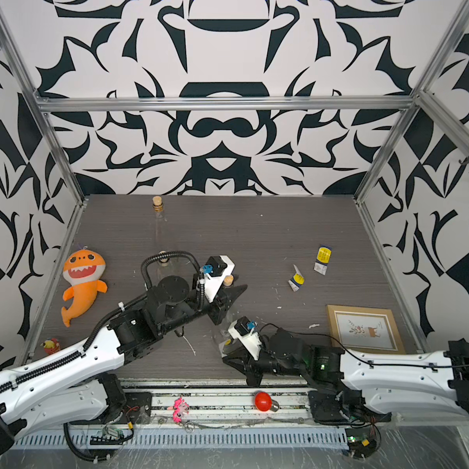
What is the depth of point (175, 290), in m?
0.51
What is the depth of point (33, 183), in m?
0.95
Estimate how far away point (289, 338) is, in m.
0.60
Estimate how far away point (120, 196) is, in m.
1.26
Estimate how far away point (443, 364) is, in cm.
47.2
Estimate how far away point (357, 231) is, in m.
1.15
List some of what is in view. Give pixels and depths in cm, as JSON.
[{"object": "pink clip", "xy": [181, 408], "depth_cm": 75.1}, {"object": "circuit board", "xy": [361, 442], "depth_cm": 71.7}, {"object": "white slotted cable duct", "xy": [145, 439], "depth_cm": 71.7}, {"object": "red ball knob", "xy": [263, 401], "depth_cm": 73.7}, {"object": "green circuit board", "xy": [111, 435], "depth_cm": 69.4}]
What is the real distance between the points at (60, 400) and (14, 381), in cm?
16.3
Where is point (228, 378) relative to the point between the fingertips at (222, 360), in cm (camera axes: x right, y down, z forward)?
1.8, 7.5, 5.9
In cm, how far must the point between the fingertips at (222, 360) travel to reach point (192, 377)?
12.6
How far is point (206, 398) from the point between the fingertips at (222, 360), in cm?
12.8
